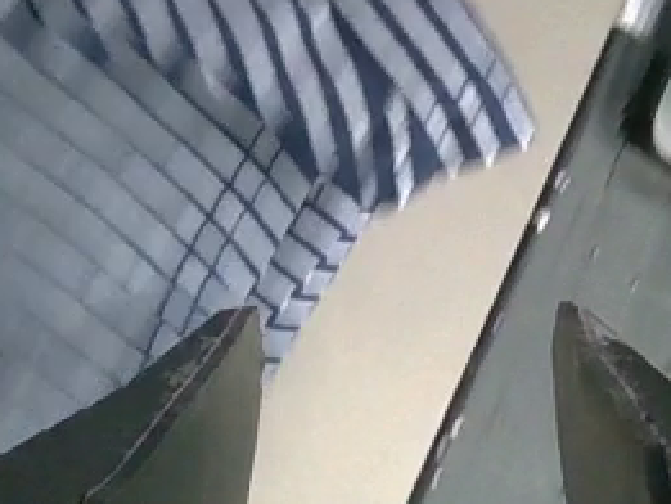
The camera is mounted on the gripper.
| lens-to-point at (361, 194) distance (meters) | 0.186 |
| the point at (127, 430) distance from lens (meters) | 0.099 |
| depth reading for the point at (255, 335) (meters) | 0.144 |
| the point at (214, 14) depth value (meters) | 0.167 |
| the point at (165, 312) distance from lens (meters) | 0.181 |
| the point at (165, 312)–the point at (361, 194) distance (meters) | 0.041 |
